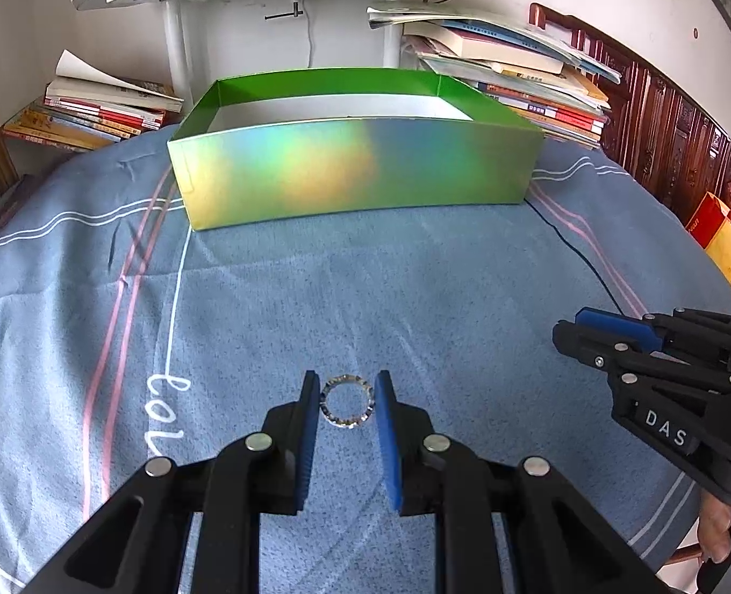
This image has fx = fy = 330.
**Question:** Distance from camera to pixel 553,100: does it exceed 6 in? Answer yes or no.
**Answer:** yes

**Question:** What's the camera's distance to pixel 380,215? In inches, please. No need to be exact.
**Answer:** 9 in

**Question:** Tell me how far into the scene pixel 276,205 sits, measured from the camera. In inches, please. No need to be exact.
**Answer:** 9 in

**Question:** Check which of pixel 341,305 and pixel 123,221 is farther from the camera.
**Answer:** pixel 123,221

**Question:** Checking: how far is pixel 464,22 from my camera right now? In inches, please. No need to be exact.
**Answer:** 11 in

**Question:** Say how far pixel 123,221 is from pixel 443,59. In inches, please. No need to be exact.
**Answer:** 16 in

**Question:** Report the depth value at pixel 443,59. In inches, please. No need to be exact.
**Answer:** 13 in

